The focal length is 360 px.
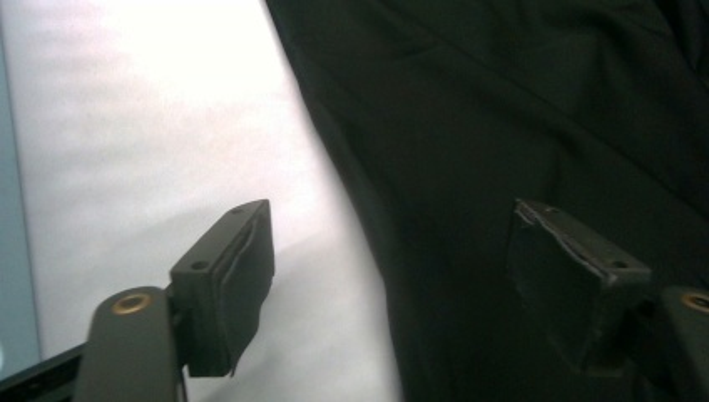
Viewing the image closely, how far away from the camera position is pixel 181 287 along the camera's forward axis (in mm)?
63

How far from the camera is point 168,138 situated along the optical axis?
0.437 ft

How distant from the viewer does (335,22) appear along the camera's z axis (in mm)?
173

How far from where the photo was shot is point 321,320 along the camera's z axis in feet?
0.374

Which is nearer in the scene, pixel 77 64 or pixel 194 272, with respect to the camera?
pixel 194 272

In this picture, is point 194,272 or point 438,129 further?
point 438,129

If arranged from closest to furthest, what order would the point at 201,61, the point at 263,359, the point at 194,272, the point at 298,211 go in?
the point at 194,272
the point at 263,359
the point at 298,211
the point at 201,61

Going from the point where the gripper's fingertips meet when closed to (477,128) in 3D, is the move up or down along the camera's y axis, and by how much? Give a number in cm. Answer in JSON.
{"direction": "up", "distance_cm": 3.9}

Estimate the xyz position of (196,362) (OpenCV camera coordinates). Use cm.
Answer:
(-2.8, 2.9, 6.4)

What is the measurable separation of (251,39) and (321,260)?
0.106 metres

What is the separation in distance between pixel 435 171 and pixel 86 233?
12.2 centimetres

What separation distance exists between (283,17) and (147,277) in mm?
128

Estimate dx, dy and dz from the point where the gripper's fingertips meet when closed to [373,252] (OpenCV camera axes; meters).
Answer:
(-0.004, 0.010, 0.008)

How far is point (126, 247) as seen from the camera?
11.4 centimetres

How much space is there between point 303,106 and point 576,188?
12.7 cm

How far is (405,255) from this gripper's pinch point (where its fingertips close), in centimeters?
1.3

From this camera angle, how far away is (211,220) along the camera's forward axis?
123mm

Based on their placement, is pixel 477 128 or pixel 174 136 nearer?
pixel 174 136

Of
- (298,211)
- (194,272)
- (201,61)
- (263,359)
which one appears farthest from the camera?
(201,61)

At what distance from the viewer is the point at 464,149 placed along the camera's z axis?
6.09 inches

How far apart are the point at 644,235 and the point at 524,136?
0.217 feet

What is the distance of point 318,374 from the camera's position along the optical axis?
0.352ft

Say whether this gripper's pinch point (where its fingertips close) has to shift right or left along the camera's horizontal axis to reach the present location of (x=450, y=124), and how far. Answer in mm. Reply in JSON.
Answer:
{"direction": "right", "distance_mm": 33}

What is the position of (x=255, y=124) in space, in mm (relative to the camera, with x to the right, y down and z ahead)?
(-38, -30, 142)

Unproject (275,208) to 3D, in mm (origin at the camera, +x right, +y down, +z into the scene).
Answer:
(-27, 3, 128)

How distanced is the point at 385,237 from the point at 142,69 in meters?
0.118

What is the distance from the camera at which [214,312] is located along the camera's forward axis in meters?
0.064
